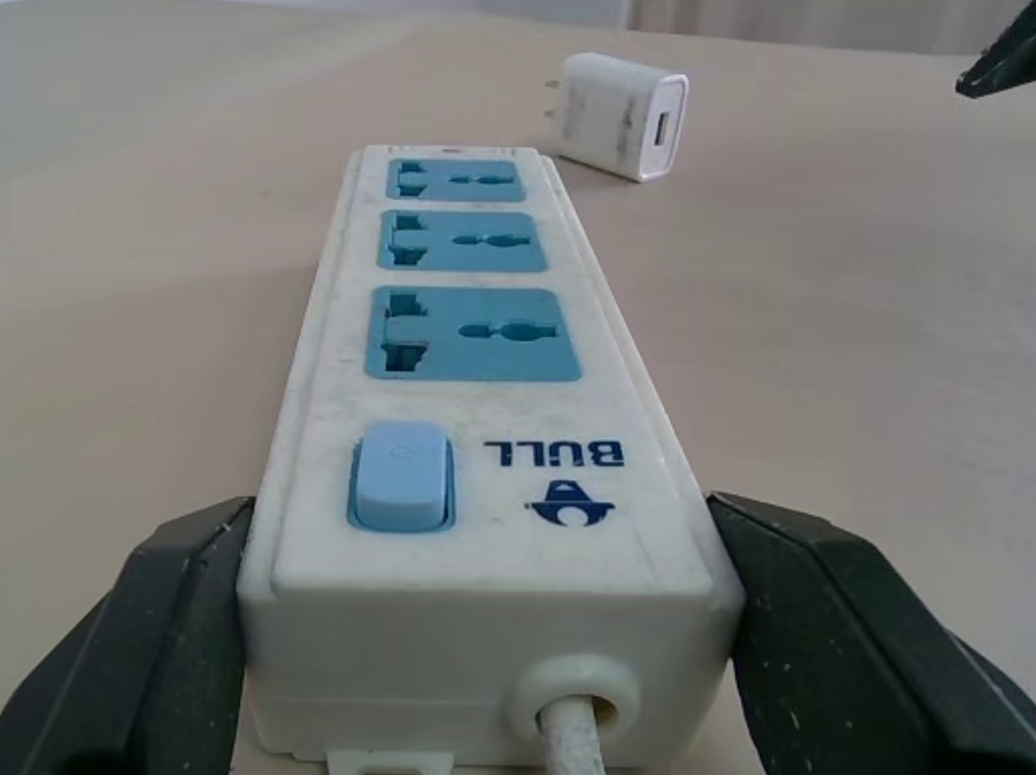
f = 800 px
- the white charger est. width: 0.048 m
